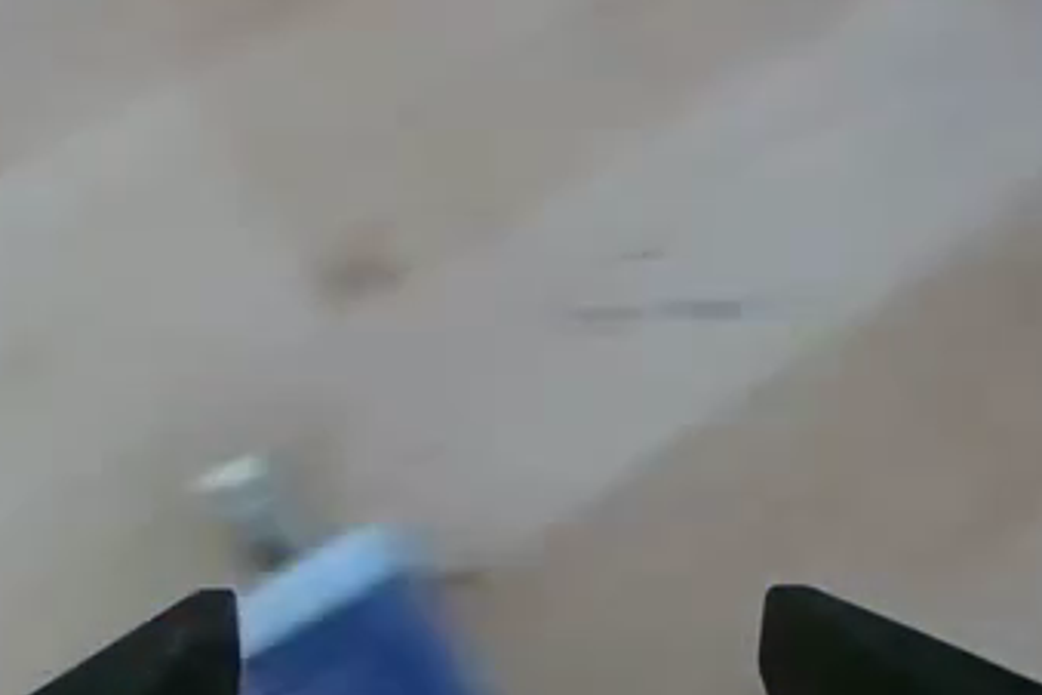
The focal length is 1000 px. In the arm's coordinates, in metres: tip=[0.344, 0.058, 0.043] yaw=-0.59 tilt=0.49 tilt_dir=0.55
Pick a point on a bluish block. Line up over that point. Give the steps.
Bluish block: at (358, 690)
Going straight down, the gripper lands at: (400, 596)
Offset right in the image ≈ -0.009 m
Offset up in the image ≈ -0.012 m
Image right, in the arm's axes = (cos(yaw), sin(yaw)) = (cos(-0.59), sin(-0.59)) = (0.831, -0.556)
Image up, in the arm's axes = (-sin(yaw), cos(yaw)) = (0.556, 0.831)
Move = offset right × image right + offset up × image up = -0.009 × (0.831, -0.556) + (-0.012) × (0.556, 0.831) = (-0.014, -0.005) m
Target = tip + move = (0.344, 0.058) + (-0.014, -0.005) = (0.330, 0.053) m
Distance to move = √((-0.014)² + (-0.005)²) = 0.015 m
Lined up before the move (within 0.02 m)? 0.015 < 0.02, so yes
